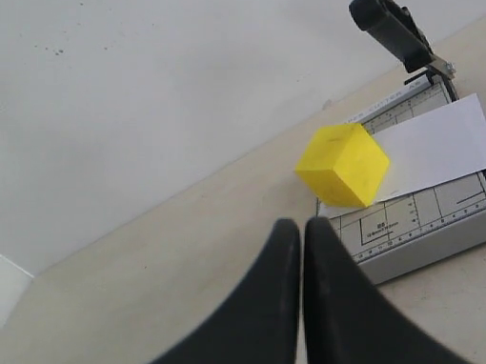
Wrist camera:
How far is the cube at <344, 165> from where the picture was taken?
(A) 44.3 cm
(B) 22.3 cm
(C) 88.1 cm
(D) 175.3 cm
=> (A) 44.3 cm
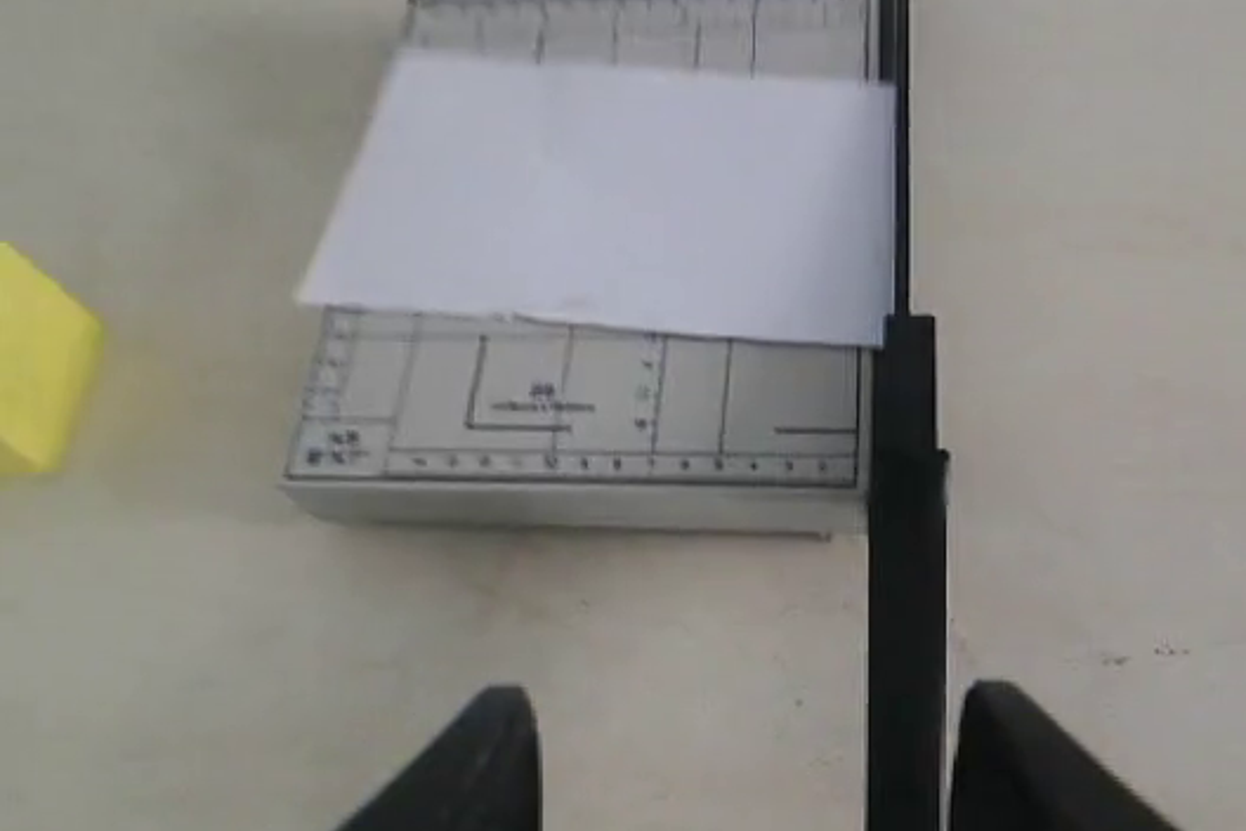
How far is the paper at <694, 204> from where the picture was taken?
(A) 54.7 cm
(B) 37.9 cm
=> (B) 37.9 cm
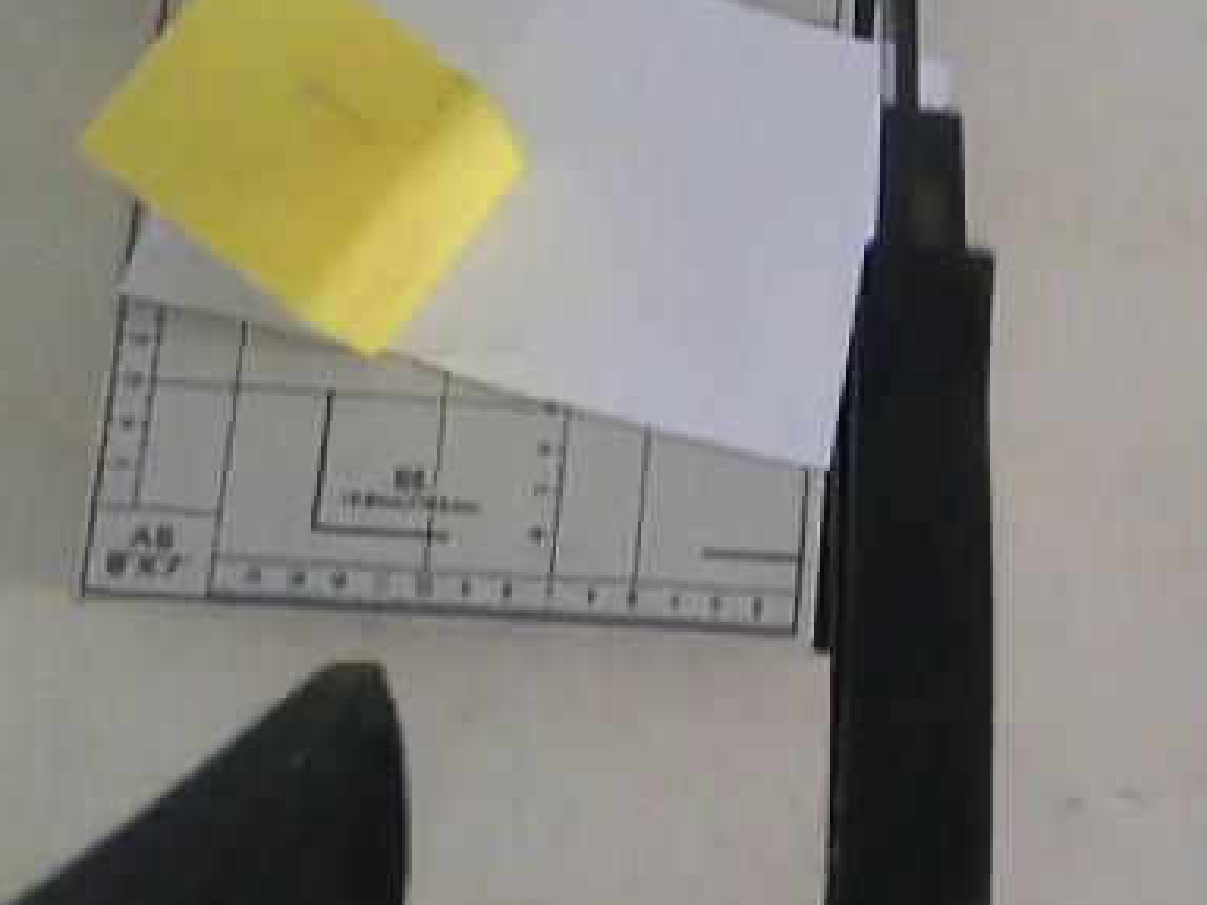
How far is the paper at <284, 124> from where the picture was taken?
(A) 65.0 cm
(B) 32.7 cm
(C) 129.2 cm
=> (B) 32.7 cm
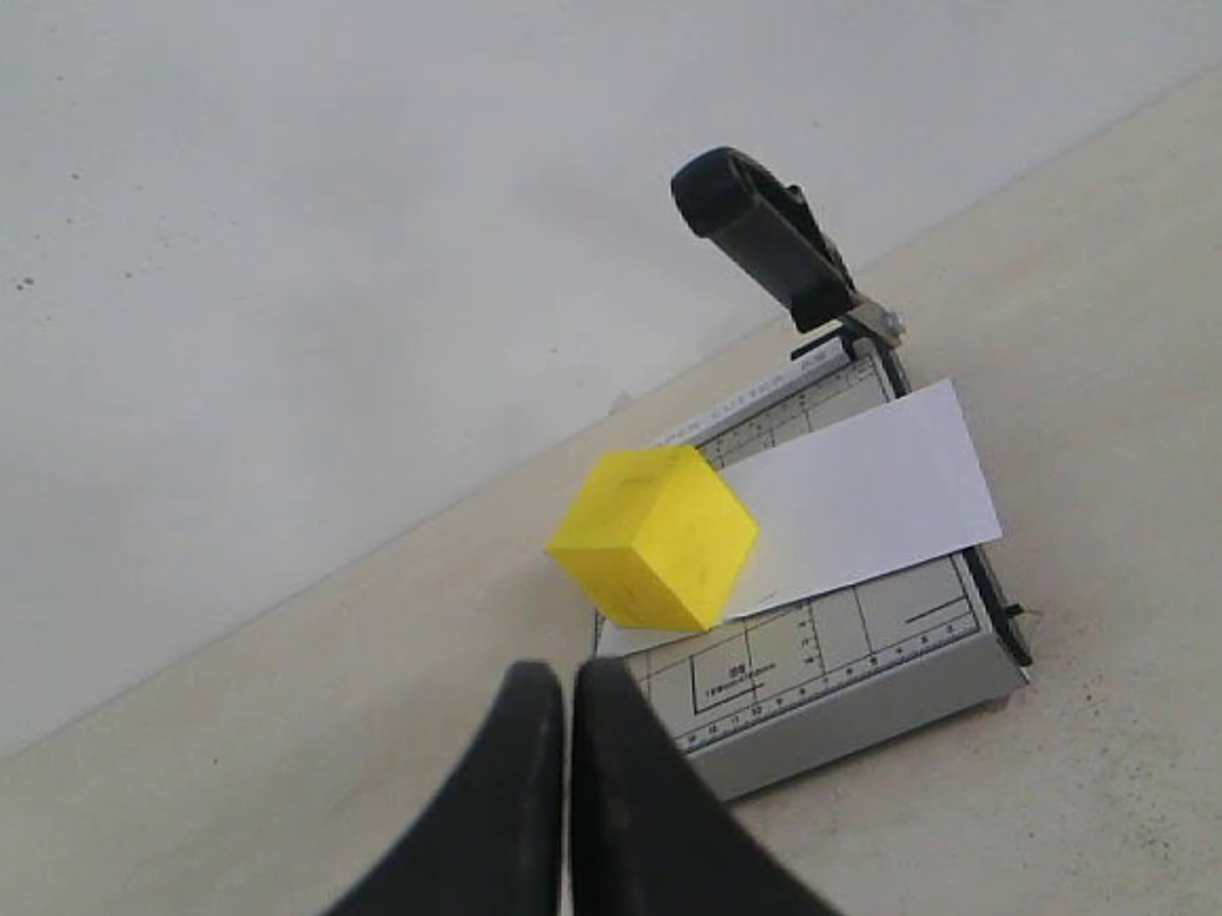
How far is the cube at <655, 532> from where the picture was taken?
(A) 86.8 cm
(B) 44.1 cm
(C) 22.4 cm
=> (B) 44.1 cm
